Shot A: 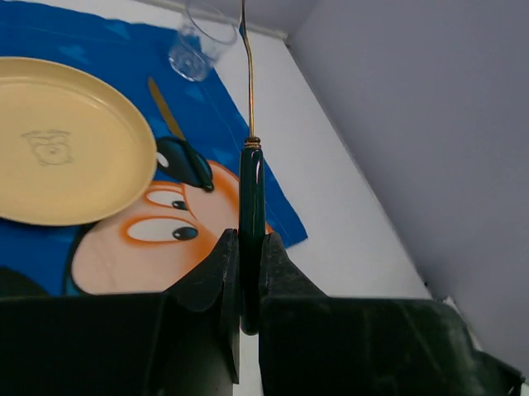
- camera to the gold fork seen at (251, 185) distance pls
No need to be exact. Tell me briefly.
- I'd say 137 mm.
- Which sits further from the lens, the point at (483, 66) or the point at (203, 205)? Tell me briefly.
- The point at (483, 66) is more distant.
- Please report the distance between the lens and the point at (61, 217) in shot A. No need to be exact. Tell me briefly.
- Roughly 298 mm.
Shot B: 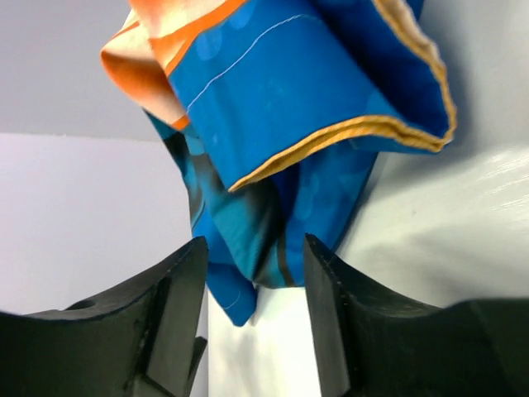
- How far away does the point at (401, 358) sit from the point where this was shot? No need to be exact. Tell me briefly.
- Around 51 mm.
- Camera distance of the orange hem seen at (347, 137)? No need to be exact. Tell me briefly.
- 109 mm, roughly.
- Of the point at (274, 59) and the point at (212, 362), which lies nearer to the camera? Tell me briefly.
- That's the point at (274, 59).
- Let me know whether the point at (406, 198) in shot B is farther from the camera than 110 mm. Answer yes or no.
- Yes
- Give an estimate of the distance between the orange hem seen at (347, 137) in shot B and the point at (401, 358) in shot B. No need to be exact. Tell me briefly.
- Straight line: 74 mm.
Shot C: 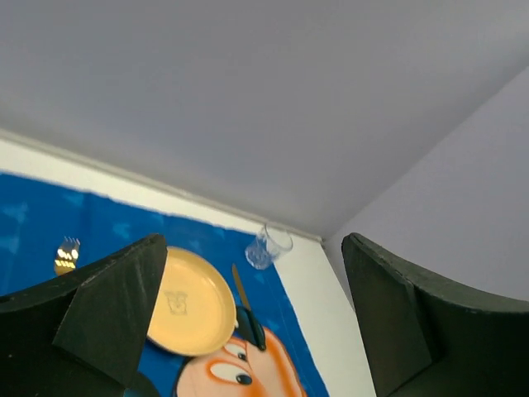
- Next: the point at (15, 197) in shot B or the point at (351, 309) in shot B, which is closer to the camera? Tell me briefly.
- The closer one is the point at (351, 309) in shot B.
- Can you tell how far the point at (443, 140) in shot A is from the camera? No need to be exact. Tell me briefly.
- Roughly 644 mm.
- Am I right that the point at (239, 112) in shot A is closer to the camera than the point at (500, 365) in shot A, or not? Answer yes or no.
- No
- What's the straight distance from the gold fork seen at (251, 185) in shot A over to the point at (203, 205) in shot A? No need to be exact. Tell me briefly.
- Best guess: 289 mm.
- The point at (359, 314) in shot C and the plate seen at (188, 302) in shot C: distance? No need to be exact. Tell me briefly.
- Around 473 mm, point to point.
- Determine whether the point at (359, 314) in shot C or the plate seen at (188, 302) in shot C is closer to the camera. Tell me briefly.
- Going with the point at (359, 314) in shot C.
